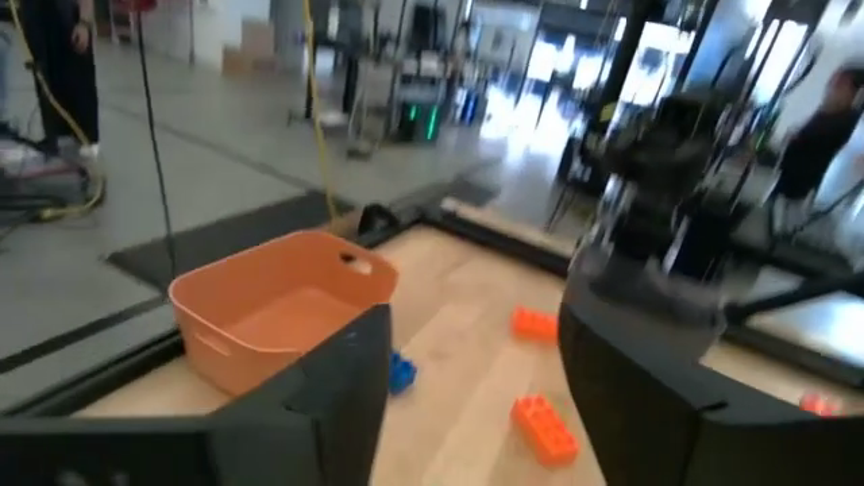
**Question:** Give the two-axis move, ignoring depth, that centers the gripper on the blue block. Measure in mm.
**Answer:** Approximately 44mm left and 207mm down.

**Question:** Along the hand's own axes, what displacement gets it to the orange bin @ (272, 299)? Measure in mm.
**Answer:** Go 200mm left, 172mm down and 355mm forward.

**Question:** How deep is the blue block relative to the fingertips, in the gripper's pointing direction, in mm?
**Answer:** 269mm from the fingertips.

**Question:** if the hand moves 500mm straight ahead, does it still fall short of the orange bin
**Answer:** No

